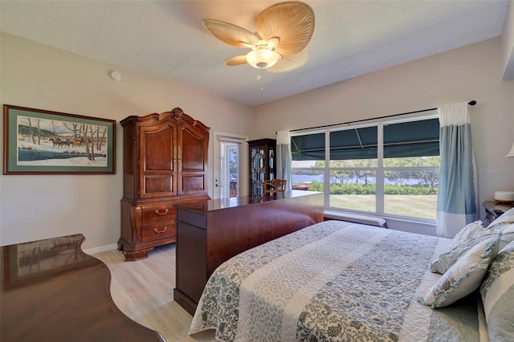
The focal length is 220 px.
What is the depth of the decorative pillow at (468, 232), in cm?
150.1
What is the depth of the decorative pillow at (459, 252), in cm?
125.1
